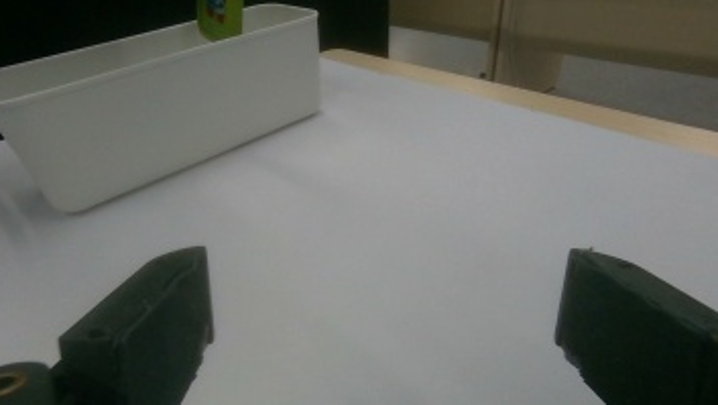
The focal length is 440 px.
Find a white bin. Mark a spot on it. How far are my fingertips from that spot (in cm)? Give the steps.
Where the fingertips would meet: at (378, 265), depth ≈ 11.2 cm
White bin: at (121, 110), depth ≈ 32.5 cm
Ahead = object depth − fingertip depth = 32.5 − 11.2 = 21.3 cm
Right of the fingertips ≈ -17.3 cm
Down from the fingertips ≈ -10.2 cm
Straight-line distance = √(ahead² + right² + down²) = √(21.3² + (-17.3)² + (-10.2)²) = 29.3 cm
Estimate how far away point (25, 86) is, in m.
0.354
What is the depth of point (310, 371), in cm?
21.6
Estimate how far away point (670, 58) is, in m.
1.369
